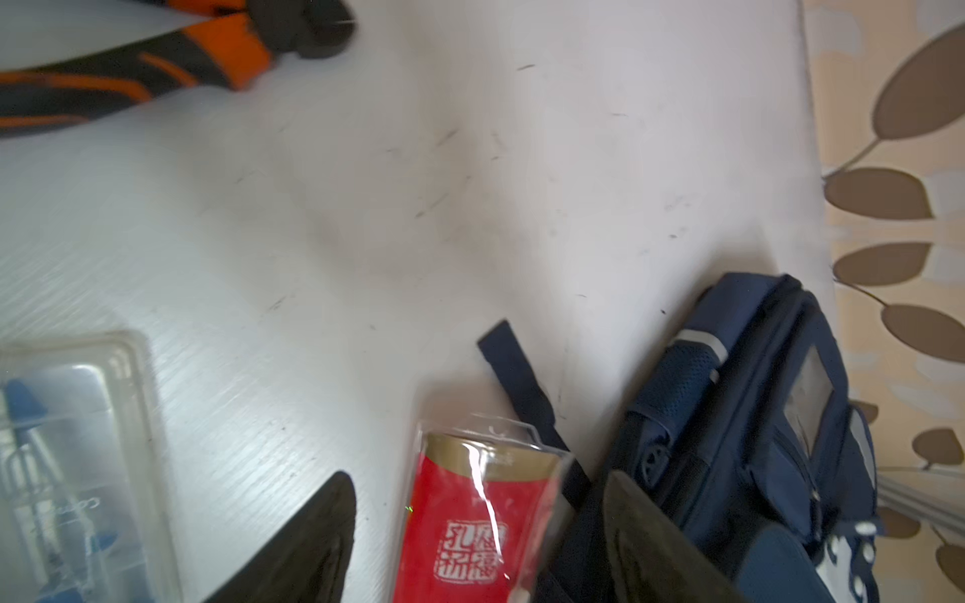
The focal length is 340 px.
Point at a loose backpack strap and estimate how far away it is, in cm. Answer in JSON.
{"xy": [516, 377], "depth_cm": 22.7}
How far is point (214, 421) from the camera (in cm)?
15.2
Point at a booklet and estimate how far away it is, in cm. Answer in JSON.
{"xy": [470, 523], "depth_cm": 17.5}
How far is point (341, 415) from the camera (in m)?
0.178
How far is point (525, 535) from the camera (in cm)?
18.6
